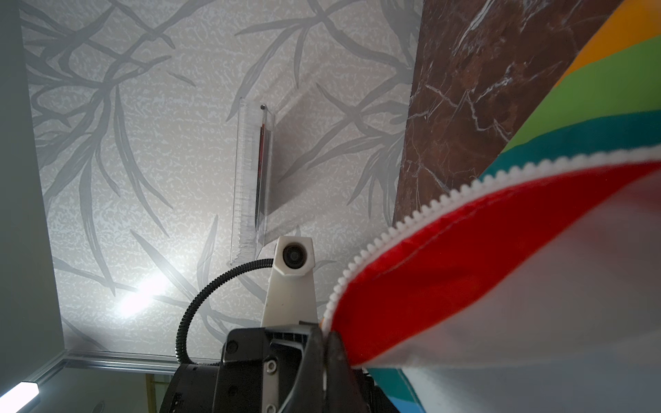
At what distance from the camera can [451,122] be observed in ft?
1.16

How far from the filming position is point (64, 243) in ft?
2.14

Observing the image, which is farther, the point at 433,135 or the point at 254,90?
the point at 254,90

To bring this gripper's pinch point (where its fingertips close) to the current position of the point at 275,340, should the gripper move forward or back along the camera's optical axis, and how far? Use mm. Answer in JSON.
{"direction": "forward", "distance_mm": 52}

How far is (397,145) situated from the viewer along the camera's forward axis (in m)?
0.61

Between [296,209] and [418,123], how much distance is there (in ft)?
1.18

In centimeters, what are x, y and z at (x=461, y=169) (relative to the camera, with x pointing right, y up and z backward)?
(19.3, 5.1, -32.1)

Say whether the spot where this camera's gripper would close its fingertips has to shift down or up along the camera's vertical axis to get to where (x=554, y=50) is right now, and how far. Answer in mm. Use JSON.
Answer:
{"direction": "up", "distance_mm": 179}

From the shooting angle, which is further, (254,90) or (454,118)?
(254,90)

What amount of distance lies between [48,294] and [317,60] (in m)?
0.98

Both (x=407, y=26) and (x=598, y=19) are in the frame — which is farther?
(x=407, y=26)

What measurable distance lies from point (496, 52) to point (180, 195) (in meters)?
0.70

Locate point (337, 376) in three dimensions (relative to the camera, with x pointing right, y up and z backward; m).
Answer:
(0.005, -0.046, -0.068)

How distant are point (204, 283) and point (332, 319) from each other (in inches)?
27.55

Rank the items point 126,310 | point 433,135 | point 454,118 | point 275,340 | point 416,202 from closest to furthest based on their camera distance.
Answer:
point 275,340 < point 454,118 < point 433,135 < point 416,202 < point 126,310

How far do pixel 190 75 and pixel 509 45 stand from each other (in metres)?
0.64

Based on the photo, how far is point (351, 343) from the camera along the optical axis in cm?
10.5

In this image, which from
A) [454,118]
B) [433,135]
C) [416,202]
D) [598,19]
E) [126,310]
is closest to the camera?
[598,19]

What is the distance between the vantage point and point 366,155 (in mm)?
620

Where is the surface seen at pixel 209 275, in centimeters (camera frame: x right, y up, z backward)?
(-32.8, -18.4, -67.8)

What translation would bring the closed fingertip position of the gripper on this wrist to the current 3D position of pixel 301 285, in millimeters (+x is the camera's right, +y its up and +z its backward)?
(-17, -12, -108)

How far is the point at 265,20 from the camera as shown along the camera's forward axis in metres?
0.56

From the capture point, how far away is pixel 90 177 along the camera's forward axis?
2.033ft

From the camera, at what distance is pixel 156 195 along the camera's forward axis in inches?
24.87

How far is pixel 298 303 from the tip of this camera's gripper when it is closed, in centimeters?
10.7

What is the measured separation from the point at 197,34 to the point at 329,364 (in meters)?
0.72

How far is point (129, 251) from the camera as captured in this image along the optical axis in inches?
26.00
